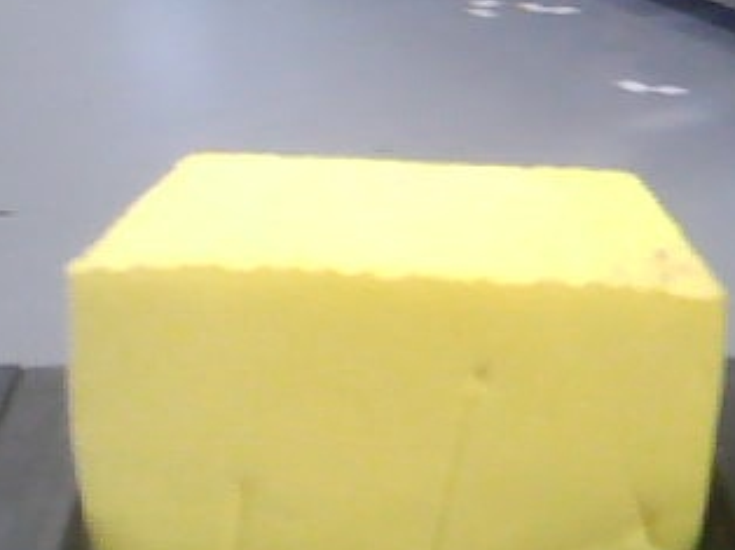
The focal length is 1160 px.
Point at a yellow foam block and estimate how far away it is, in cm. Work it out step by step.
Position in the image: (396, 403)
Edge pixels: (76, 440), (712, 440)
Apparent size = 712 - 76 = 636 px
Real size ~ 5.0 cm
Distance from the camera = focal length * real size / apparent size = 1160 * 5.0 / 636 = 9.1 cm
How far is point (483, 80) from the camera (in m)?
2.77
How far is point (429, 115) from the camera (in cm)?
260.6
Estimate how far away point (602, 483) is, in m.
0.09
